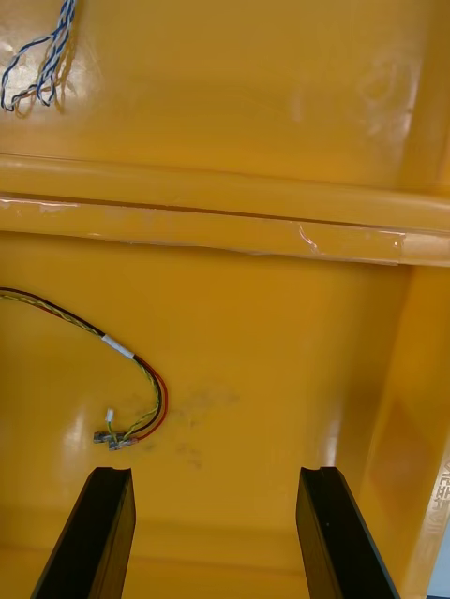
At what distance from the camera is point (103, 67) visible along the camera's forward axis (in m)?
0.206

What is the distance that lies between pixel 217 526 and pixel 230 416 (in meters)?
0.102

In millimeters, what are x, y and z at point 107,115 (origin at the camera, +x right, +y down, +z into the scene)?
(-64, -107, 213)

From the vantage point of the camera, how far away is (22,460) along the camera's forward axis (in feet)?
0.917

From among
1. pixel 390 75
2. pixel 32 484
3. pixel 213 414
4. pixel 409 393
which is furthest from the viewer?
pixel 32 484

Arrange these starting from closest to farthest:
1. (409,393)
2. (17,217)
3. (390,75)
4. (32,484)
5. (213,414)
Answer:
(17,217)
(390,75)
(409,393)
(213,414)
(32,484)

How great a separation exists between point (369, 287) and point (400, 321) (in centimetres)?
3.2

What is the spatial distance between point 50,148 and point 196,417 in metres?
0.200

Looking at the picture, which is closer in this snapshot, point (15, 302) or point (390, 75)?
point (390, 75)

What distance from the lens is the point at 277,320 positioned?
0.245 m

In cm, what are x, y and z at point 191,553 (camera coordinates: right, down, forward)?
(-2.1, 21.0, 30.1)

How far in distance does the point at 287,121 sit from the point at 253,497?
0.267 m

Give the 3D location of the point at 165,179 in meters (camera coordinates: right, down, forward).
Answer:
(-0.023, -0.053, 0.162)

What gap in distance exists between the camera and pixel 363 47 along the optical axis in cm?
20.1

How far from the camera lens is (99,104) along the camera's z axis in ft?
0.693

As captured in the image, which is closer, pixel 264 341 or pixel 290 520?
pixel 264 341

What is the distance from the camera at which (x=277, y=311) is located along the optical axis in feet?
0.798

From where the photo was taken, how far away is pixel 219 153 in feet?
0.714

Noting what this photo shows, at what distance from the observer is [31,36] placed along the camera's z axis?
202 mm

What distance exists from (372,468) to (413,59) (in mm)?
265

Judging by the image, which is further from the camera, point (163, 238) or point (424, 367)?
point (424, 367)

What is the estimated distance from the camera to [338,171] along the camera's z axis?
0.219 metres

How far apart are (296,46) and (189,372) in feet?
0.680
